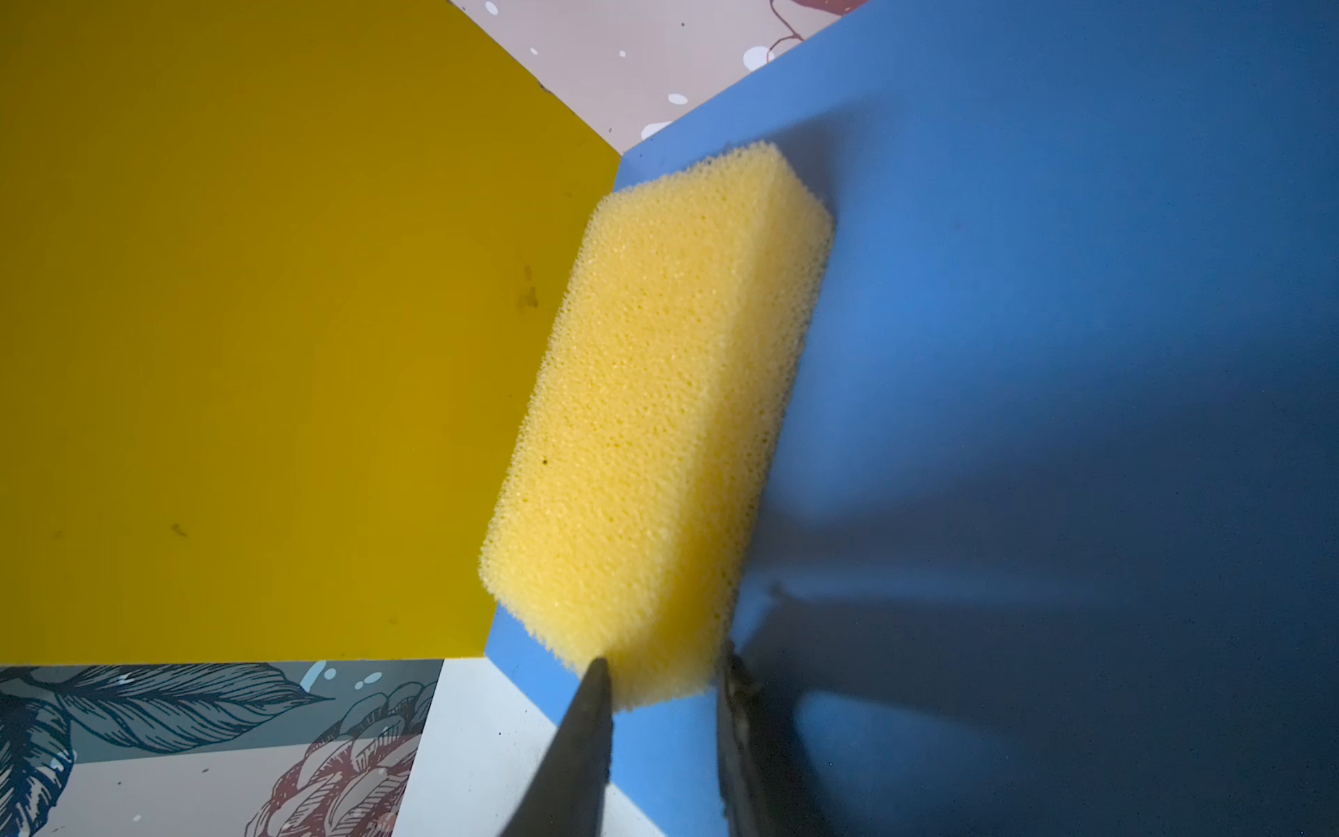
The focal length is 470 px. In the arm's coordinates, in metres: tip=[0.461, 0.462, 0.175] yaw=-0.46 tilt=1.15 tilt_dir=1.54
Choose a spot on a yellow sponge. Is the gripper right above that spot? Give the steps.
Yellow sponge: pixel (621, 527)
Going straight down, the gripper lands at: (662, 680)
Gap right in the image ~ 0.001 m
Gap up in the image ~ 0.026 m
Image right, in the arm's axes = (cos(yaw), sin(yaw)) = (cos(-0.46), sin(-0.46)) = (0.896, -0.444)
Image up, in the arm's axes = (-sin(yaw), cos(yaw)) = (0.444, 0.896)
Move = gap right * image right + gap up * image up = 0.001 * (0.896, -0.444) + 0.026 * (0.444, 0.896) = (0.012, 0.023) m
Goal = tip + move = (0.461, 0.462) + (0.012, 0.023) = (0.473, 0.485) m
Distance to move = sqrt(0.012**2 + 0.023**2) = 0.026 m
Lined up (within 0.02 m)? 0.026 >= 0.02, so no
